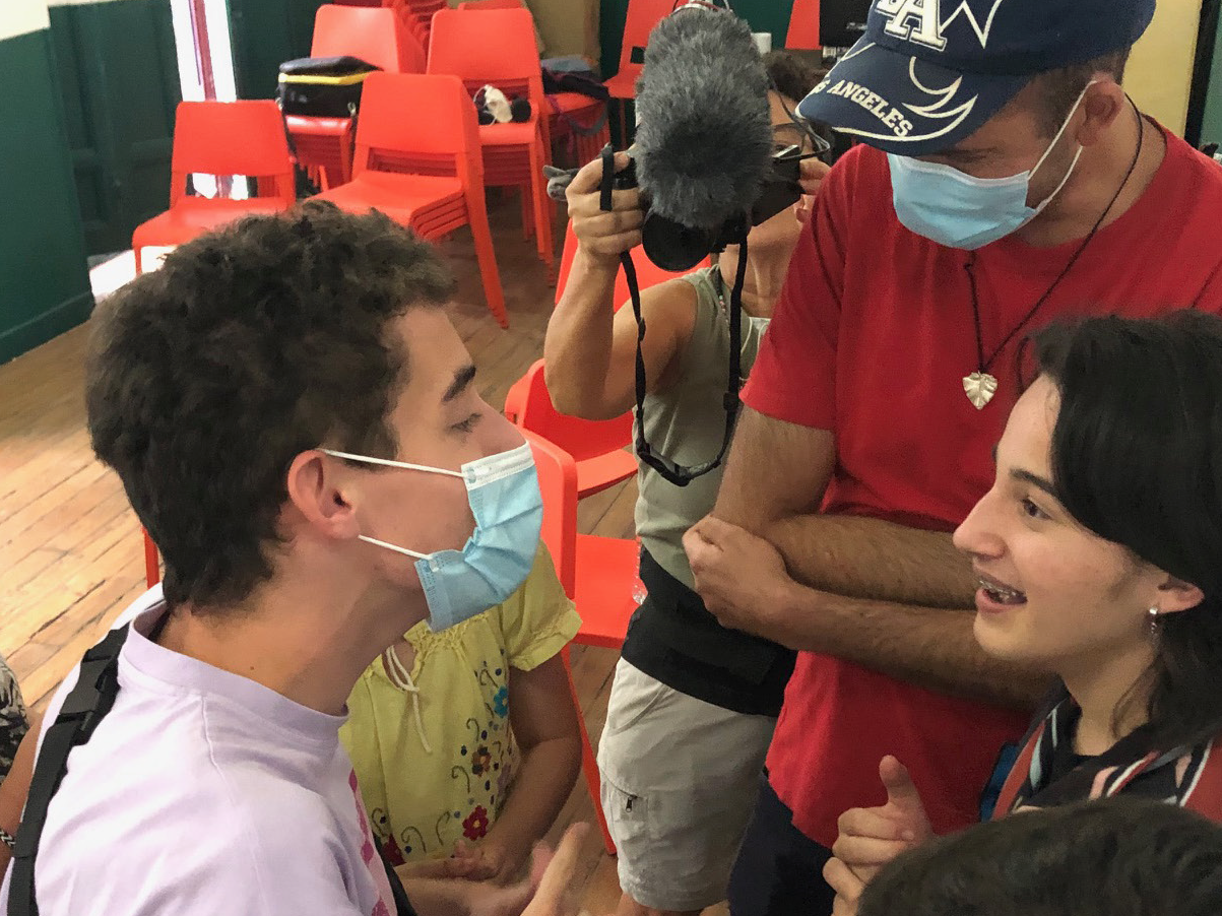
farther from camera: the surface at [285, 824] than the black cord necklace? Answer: no
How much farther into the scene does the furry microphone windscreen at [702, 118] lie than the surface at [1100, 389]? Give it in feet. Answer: 1.1ft farther.
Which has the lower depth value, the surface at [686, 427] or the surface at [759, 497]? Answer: I'd say the surface at [759, 497].
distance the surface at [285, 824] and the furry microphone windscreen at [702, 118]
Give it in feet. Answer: 2.3ft
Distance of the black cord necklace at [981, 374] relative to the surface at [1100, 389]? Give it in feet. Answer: They're about 0.8ft apart.
